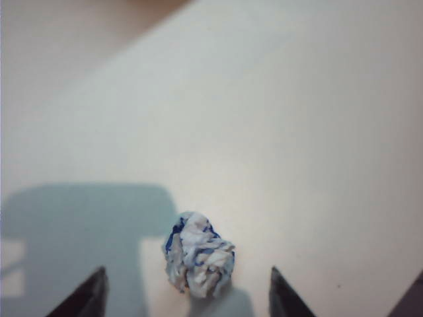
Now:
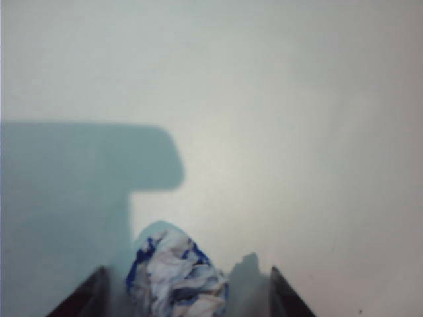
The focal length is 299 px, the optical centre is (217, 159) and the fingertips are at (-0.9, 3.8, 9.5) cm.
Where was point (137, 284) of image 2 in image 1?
[173, 247]
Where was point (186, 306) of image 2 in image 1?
[206, 254]
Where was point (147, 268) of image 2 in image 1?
[180, 235]
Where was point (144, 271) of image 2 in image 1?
[178, 237]
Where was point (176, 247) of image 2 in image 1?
[199, 223]
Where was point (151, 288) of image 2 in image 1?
[183, 249]
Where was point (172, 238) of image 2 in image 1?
[196, 216]
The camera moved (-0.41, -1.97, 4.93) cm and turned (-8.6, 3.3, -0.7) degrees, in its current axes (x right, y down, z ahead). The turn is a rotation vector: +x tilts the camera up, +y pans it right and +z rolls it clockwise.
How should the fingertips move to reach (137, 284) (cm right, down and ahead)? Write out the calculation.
Same point in image 1: (173, 247)
Lens distortion: small
Corrected for the turn = (173, 247) rotated by (8.6, -3.3, 0.7) degrees = (156, 200)
Disparity in y = 200 − 284 = -84 px
Pixels from centre = 200 − 159 = 41 px
Depth = (focal length × move down − pixels from centre × move ahead) / disparity = (299 × (-1.97) − 41 × 4.93) / (-84) = (-589.03 − 202.13) / (-84) = -791.16 / (-84) = 9.4 cm
Right of the camera = (x − centre x) × depth / focal length = (137 − 217) × 9.4 / 299 = -2.5 cm
Down from the camera = (y − centre y) × depth / focal length = (284 − 159) × 9.4 / 299 = 3.9 cm
From the fingertips = (right, down, depth) − fingertips = (-2.5, 3.9, 9.4) − (-0.9, 3.8, 9.5) = (-1.6, 0.1, -0.1) cm
Would the fingertips close on that exact spot? yes
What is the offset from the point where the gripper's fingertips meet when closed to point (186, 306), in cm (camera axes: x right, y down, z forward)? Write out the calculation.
Same point in image 1: (206, 254)
Lens distortion: small
Corrected for the turn = (206, 254) rotated by (8.6, -3.3, 0.7) degrees = (189, 207)
Disparity in y = 207 − 306 = -99 px
Pixels from centre = 207 − 159 = 48 px
Depth = (focal length × move down − pixels from centre × move ahead) / disparity = (299 × (-1.97) − 48 × 4.93) / (-99) = (-589.03 − 236.64) / (-99) = -825.67 / (-99) = 8.3 cm
Right of the camera = (x − centre x) × depth / focal length = (186 − 217) × 8.3 / 299 = -0.9 cm
Down from the camera = (y − centre y) × depth / focal length = (306 − 159) × 8.3 / 299 = 4.1 cm
From the fingertips = (right, down, depth) − fingertips = (-0.9, 4.1, 8.3) − (-0.9, 3.8, 9.5) = (0.0, 0.3, -1.2) cm
Would the fingertips close on that exact spot? yes
